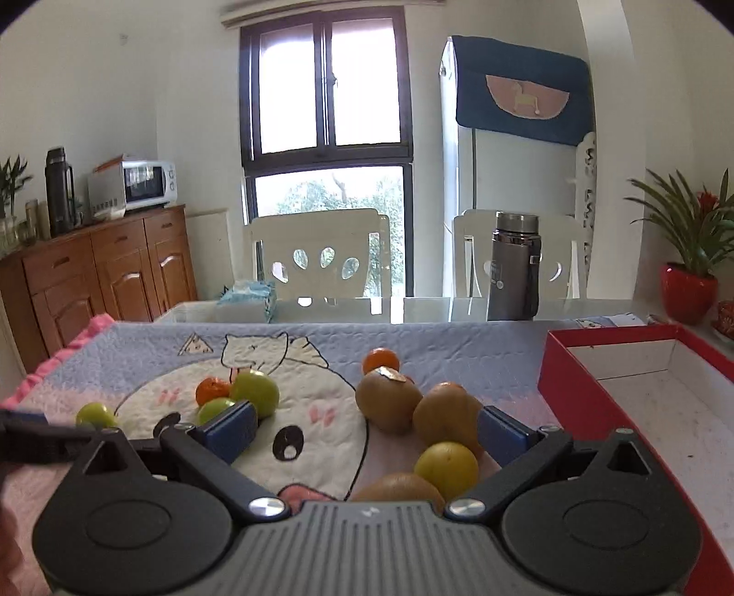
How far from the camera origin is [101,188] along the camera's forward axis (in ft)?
4.04

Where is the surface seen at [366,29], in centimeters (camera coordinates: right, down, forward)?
(-1.4, -173.9, 146.7)

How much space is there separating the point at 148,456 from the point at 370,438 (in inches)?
8.97

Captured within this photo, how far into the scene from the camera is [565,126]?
0.96 m

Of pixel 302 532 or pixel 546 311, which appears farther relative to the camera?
pixel 546 311

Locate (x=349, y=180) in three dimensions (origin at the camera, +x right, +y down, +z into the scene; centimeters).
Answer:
(-11.4, -85.0, 190.8)

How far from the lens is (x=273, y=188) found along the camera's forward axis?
1.95 metres

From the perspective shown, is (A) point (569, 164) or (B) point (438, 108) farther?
(B) point (438, 108)

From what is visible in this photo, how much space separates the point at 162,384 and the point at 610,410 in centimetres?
45.6

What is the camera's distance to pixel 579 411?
245 mm

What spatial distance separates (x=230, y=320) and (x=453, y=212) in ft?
3.43

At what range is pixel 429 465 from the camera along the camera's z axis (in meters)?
0.21

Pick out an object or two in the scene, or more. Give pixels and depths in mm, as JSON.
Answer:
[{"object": "yellow-green fruit", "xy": [446, 466], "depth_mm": 203}, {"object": "red box", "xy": [569, 390], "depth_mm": 263}, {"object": "kiwis", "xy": [388, 401], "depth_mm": 282}]

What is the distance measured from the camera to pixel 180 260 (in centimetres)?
174.8

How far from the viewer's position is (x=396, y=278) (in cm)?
214.0

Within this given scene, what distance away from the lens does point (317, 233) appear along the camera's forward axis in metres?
0.80

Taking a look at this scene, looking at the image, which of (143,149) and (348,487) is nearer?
(348,487)

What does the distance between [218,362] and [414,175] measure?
5.650ft
